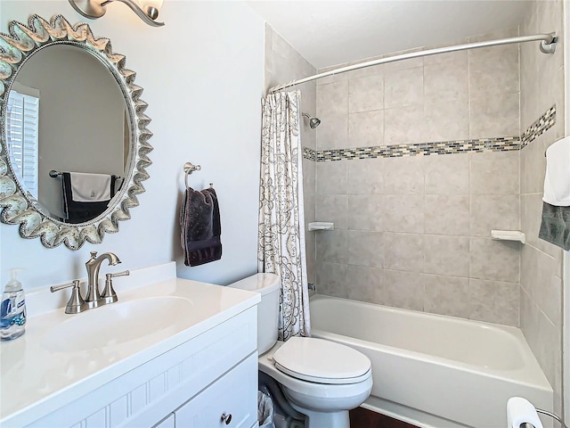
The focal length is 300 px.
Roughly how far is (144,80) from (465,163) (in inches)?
83.8

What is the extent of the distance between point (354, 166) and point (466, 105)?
91 centimetres

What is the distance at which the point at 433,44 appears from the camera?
2.32m

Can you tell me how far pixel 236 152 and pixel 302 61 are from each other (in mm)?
1225

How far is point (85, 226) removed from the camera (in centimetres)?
106

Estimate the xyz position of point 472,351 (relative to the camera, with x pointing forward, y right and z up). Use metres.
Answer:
(2.11, 1.31, -0.96)

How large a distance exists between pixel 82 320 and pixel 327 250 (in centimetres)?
206

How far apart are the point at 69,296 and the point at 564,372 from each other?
6.40 ft

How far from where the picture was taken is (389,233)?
2.48m

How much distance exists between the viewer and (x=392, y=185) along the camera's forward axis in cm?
246

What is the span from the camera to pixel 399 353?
67.8 inches

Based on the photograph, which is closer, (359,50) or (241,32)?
(241,32)

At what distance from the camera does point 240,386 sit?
106 centimetres

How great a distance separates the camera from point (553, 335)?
138 cm

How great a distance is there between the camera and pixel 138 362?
2.30 feet

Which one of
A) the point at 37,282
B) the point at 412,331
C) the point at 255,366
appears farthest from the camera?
the point at 412,331

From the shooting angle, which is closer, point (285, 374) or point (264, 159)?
point (285, 374)

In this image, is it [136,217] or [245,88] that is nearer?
[136,217]

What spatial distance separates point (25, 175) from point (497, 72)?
2.70m

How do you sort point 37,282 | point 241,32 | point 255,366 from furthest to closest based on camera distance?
1. point 241,32
2. point 255,366
3. point 37,282

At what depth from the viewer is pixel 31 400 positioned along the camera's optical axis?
54cm

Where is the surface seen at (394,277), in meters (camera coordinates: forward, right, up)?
(2.47, 0.89, -0.52)

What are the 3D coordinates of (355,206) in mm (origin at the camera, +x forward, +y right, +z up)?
(2600, 607, 65)
